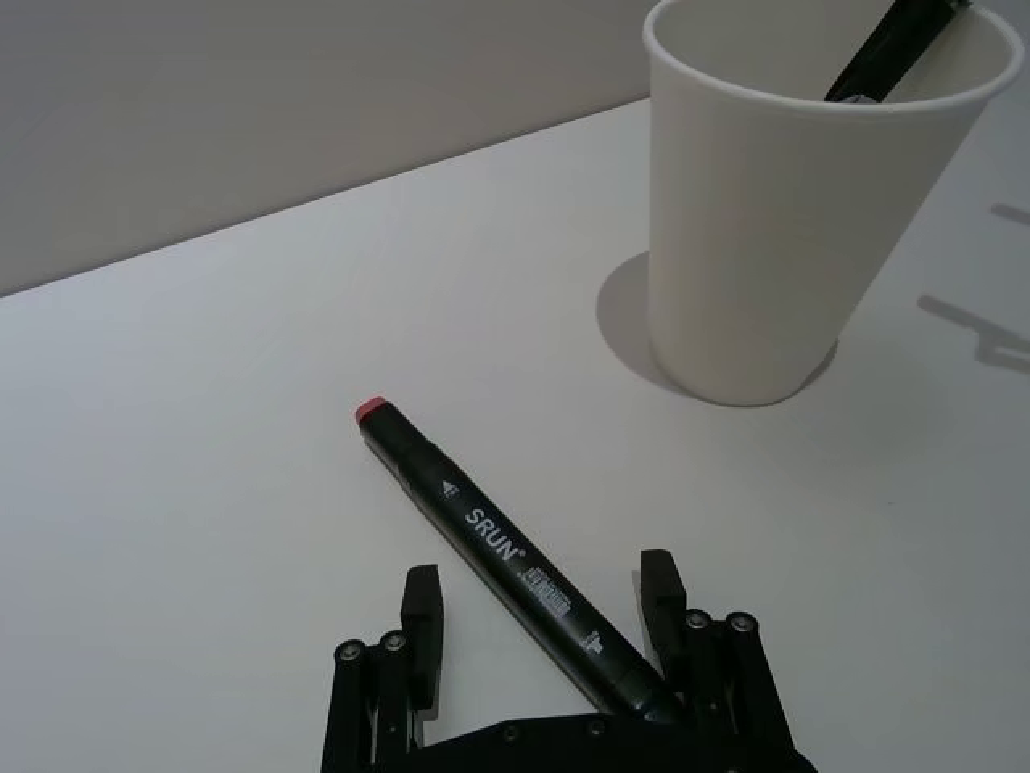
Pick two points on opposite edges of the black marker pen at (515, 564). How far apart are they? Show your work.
Real span ~ 1.7 cm
Edge pixels: (491, 589), (535, 546)
Span in pixels = sqrt((535 - 491)**2 + (589 - 546)**2) = 62 px
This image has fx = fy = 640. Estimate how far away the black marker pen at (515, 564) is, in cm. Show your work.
Depth = focal length * real span / span in pixels = 640 * 1.7 / 62 = 17.5 cm
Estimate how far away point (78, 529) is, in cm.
20.3
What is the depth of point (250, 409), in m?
0.23
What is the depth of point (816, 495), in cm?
20.2
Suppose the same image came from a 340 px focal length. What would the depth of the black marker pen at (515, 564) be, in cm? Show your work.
Depth = focal length * real span / span in pixels = 340 * 1.7 / 62 = 9.3 cm
